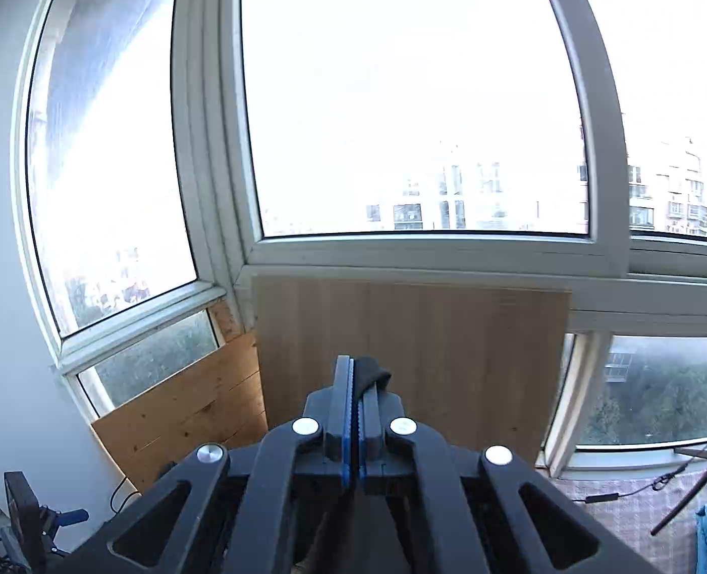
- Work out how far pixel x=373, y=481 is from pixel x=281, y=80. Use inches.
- 23.0 inches.
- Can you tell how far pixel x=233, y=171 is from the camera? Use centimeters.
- 51.7 centimeters.
